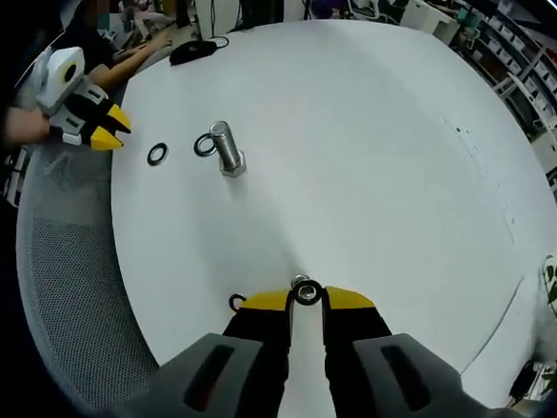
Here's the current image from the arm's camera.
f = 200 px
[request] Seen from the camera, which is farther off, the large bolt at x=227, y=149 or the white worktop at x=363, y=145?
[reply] The white worktop is deeper.
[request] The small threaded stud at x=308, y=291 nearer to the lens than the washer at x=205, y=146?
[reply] Yes
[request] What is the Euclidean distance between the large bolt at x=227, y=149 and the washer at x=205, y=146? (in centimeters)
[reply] Approximately 7.4 centimeters.
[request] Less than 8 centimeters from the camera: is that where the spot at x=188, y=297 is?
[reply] No
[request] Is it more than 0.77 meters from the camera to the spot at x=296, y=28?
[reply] No
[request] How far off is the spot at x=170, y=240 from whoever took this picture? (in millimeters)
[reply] Depth: 201 millimeters.
